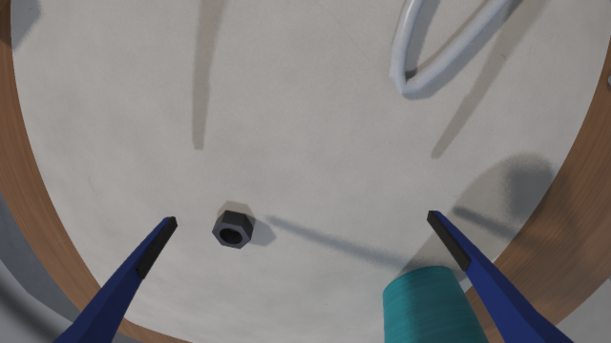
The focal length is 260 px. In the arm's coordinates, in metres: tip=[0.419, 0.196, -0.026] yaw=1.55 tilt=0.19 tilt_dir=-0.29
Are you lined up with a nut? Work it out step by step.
Nut: pixel (230, 234)
Going straight down, the gripper lands at: (304, 182)
Error right in the picture ≈ -0.036 m
Error up in the picture ≈ -0.030 m
Picture right, in the arm's axes = (cos(yaw), sin(yaw)) = (cos(1.55), sin(1.55)) = (0.021, 1.000)
Picture up, in the arm's axes = (-sin(yaw), cos(yaw)) = (-1.000, 0.021)
Move = error right × picture right + error up × picture up = -0.036 × (0.021, 1.000) + (-0.030) × (-1.000, 0.021) = (0.029, -0.037) m
Target = tip + move = (0.419, 0.196) + (0.029, -0.037) = (0.448, 0.159) m
Length of the move = √(0.029² + (-0.037)²) = 0.047 m
Lined up (within 0.02 m)? 0.047 ≥ 0.02, so no
